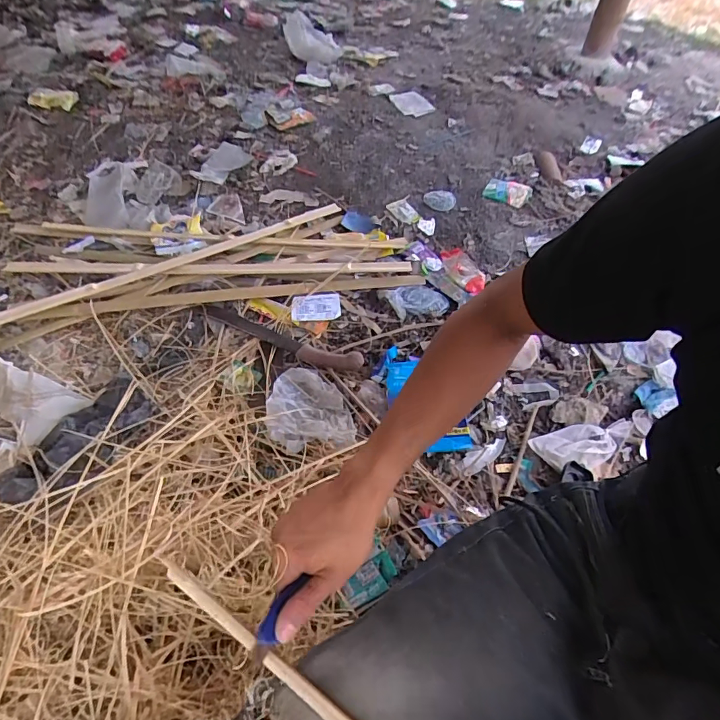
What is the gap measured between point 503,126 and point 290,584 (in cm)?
156.5

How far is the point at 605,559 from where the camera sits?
1.335 feet

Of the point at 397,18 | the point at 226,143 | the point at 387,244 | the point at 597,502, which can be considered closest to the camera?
the point at 597,502

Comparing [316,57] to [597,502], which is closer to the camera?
[597,502]

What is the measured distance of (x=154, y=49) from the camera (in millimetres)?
1594

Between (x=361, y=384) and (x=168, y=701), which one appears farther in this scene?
(x=361, y=384)

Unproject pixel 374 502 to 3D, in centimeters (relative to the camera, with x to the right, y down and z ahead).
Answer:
(1.4, 13.2, 41.8)

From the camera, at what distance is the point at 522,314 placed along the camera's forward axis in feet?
1.475

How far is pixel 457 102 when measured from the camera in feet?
5.096

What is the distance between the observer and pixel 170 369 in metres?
0.881

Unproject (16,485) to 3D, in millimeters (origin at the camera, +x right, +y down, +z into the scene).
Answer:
(-472, 173, 620)

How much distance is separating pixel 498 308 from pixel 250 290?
672mm

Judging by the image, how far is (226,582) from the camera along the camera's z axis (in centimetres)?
57.9

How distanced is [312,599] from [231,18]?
2.148m

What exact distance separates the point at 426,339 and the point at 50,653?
0.756 m

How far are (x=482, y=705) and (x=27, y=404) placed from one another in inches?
32.75

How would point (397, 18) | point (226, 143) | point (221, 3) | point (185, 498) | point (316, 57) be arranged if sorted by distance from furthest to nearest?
point (397, 18)
point (221, 3)
point (316, 57)
point (226, 143)
point (185, 498)

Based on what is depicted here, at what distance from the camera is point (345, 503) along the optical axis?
41.4 cm

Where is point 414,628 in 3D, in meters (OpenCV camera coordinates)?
(0.049, 0.241, 0.405)

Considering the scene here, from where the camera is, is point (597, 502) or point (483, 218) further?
point (483, 218)

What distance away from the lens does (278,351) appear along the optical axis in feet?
3.005

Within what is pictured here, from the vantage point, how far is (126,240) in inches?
42.85

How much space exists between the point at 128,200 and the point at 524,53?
1779 mm
